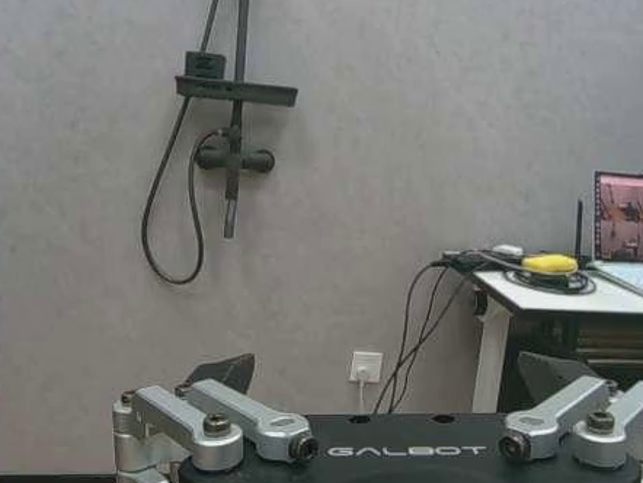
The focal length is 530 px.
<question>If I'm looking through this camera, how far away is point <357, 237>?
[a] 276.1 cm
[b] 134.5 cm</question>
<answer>[b] 134.5 cm</answer>
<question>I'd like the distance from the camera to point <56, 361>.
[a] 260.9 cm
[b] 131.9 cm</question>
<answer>[b] 131.9 cm</answer>
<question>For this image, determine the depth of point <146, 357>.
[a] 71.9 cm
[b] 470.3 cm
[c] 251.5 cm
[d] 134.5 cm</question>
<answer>[d] 134.5 cm</answer>
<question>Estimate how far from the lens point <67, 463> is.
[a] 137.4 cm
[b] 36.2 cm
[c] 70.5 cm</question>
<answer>[a] 137.4 cm</answer>
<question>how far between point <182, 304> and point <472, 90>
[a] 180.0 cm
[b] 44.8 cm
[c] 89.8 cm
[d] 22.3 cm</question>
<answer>[c] 89.8 cm</answer>
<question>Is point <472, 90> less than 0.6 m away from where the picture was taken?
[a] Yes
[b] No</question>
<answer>[b] No</answer>
